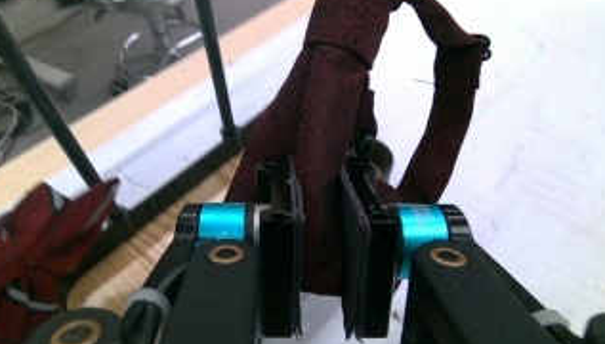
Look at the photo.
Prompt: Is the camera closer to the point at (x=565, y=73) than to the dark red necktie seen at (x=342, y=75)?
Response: no

